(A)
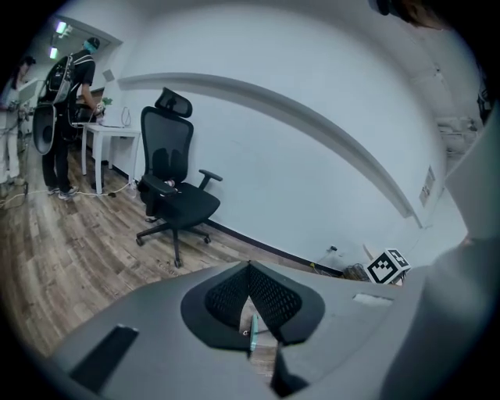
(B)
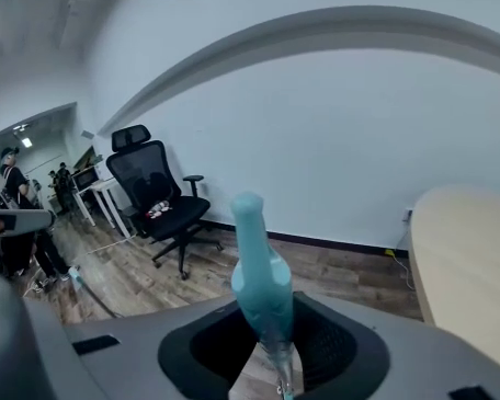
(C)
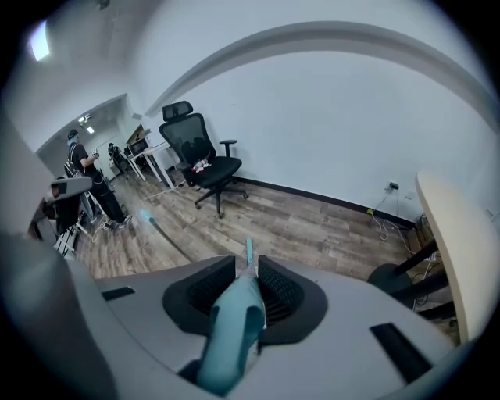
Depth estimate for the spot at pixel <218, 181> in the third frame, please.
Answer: roughly 1.067 meters
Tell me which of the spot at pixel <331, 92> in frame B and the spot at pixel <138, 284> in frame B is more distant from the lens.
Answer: the spot at pixel <138, 284> in frame B
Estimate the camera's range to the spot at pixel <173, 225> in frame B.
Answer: roughly 1.157 meters
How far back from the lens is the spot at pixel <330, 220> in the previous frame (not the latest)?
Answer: roughly 1.081 meters
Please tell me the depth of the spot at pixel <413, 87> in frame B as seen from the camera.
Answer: roughly 0.477 meters
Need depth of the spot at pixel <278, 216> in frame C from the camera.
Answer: roughly 1.162 meters
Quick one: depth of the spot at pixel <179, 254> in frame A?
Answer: roughly 0.887 meters
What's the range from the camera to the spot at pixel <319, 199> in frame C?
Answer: roughly 1.185 meters
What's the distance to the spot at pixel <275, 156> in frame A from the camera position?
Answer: roughly 1.041 meters
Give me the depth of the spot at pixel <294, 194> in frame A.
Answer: roughly 1.135 meters
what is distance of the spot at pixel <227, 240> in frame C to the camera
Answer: roughly 1.043 meters
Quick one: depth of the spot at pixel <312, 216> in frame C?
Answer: roughly 1.075 meters
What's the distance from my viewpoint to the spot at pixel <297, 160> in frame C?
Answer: roughly 1.072 meters
